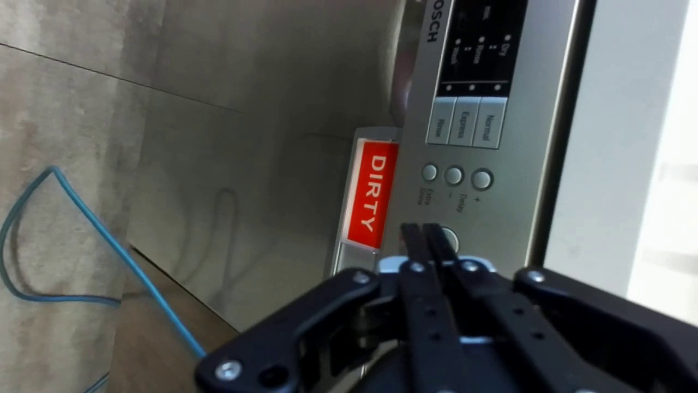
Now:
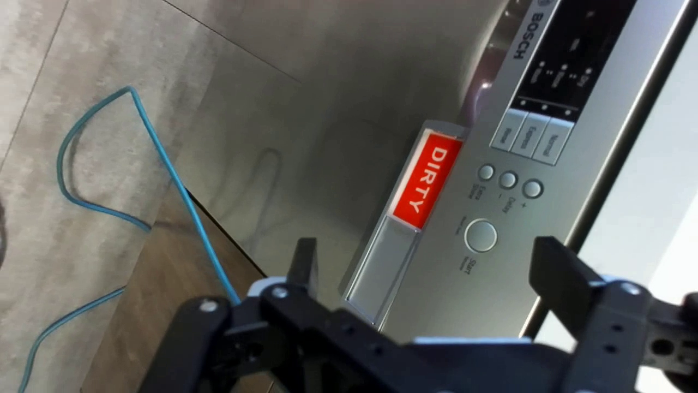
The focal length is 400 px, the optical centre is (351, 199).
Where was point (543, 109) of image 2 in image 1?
[471, 90]
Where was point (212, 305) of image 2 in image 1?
on the gripper
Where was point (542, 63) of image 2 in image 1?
[458, 41]
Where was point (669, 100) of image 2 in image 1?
[600, 48]
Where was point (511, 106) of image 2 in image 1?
[438, 94]
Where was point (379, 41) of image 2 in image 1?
[294, 55]
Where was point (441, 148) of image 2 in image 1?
[379, 155]
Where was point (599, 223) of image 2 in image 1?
[561, 202]
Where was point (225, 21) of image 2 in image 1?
[145, 71]
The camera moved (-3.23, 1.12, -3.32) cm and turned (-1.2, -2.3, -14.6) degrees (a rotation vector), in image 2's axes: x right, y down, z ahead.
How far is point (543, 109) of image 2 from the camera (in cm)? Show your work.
In image 1: (471, 90)
Lens distortion: small
Corrected for the turn = (471, 90) rotated by (1.2, 2.3, 14.6) degrees = (515, 116)
Parallax in x = 515 - 543 = -28 px
Pixels from centre = 515 - 351 = 164 px
Depth = (focal length * move right - pixels from centre * move ahead) / parallax = (400 * (-3.23) - 164 * (-3.32)) / (-28) = (-1292 - (-544.48)) / (-28) = -747.52 / (-28) = 26.7 cm
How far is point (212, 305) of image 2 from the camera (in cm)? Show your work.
In image 1: it moves with the camera, so can't triangulate
Depth ≈ 10.5 cm
